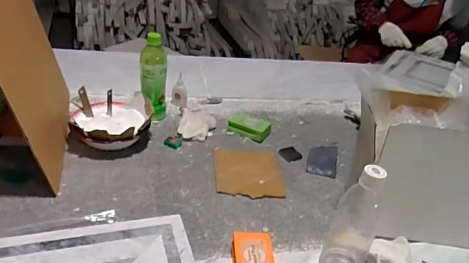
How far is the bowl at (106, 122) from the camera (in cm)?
86.7
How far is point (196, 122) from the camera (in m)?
0.964
